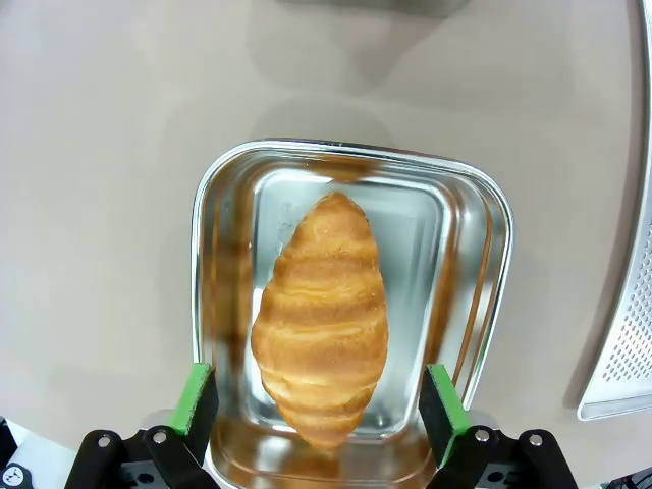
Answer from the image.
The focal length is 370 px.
Query: How wide is the bread, so I know how far to open the claw?
Result: About 6 cm across.
Query: Can you see whether the perforated tray at (618, 389) or the bread is farther from the camera?
Result: Farther: the perforated tray
Query: How far apart are the perforated tray at (618, 389) and the bread at (320, 333) in real space, point to point?
Result: Approximately 26 cm.
